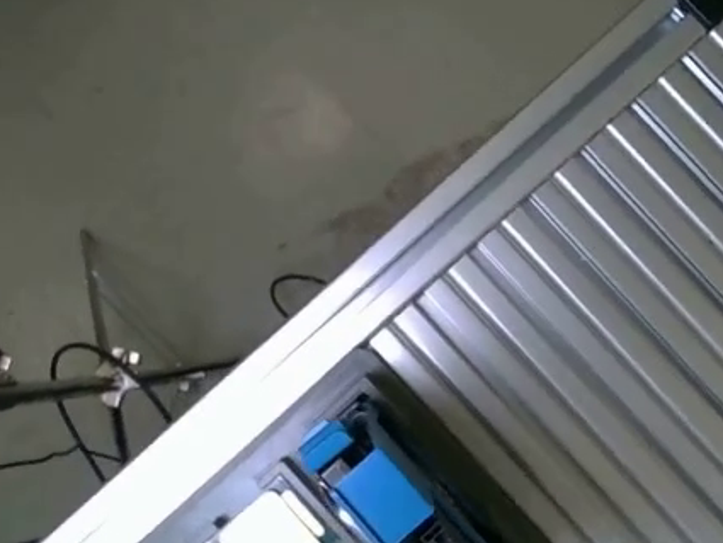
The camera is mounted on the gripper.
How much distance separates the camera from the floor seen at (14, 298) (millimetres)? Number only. 1238
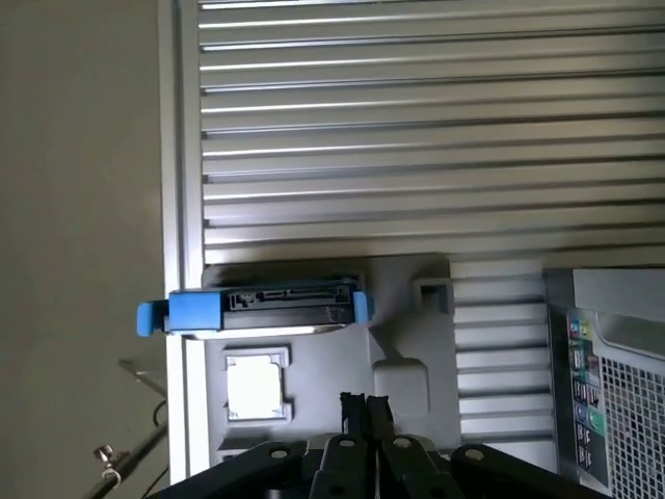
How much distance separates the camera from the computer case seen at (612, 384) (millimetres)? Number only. 286
